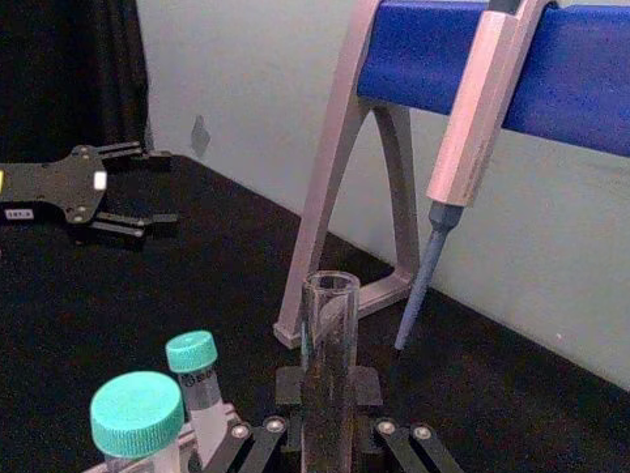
Of pixel (579, 295) and pixel (286, 222), the camera is farther from pixel (286, 222).
The distance between the lens and pixel (422, 16) is 32.4 cm.
The distance from pixel (55, 217) to pixel (286, 222) is 32.5 cm.
Along the camera's viewing axis, pixel (314, 263) is 41.0 cm out.
